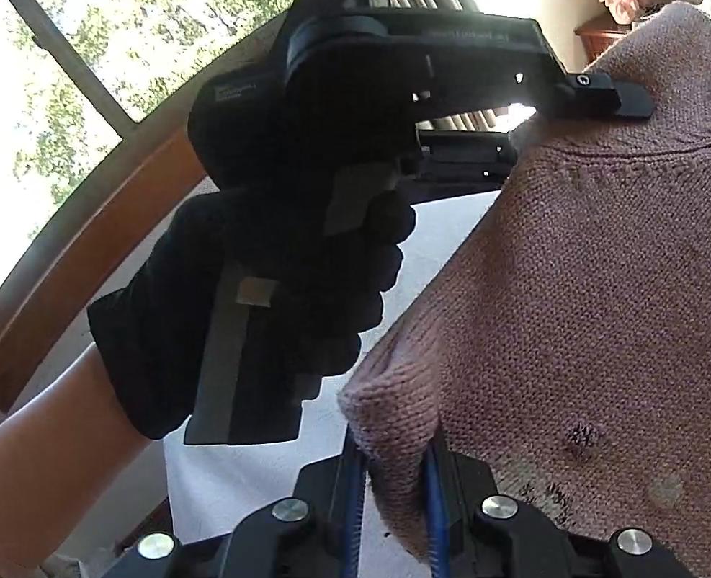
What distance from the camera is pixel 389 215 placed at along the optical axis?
0.463 ft

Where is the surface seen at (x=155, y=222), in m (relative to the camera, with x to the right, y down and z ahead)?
(-0.505, -0.170, 1.024)

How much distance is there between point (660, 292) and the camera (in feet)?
0.407

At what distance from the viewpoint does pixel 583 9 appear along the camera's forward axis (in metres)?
1.309

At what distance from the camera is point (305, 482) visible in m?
0.088

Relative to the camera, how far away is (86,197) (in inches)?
36.64

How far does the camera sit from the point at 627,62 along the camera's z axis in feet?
0.480

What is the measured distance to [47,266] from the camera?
0.924 metres

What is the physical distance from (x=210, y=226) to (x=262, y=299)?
0.105 ft

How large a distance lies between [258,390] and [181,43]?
1117 mm

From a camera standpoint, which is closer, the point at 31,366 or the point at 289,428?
the point at 289,428

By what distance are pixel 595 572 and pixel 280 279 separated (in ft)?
0.390

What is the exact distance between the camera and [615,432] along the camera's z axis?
0.112m

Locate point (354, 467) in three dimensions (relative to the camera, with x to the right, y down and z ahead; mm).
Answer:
(-1, 39, 93)

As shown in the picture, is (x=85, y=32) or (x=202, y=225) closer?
(x=202, y=225)

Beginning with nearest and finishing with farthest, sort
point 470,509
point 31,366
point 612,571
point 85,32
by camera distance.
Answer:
point 612,571, point 470,509, point 85,32, point 31,366

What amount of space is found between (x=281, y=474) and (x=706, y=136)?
0.361 m

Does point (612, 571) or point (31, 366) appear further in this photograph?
point (31, 366)

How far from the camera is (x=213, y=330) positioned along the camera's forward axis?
0.467 feet

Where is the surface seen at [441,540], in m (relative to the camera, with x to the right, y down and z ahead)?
(0.015, 0.045, 0.069)

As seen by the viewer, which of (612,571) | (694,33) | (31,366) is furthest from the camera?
(31,366)

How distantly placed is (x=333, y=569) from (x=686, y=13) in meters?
0.252

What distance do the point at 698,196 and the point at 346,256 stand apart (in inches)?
5.16
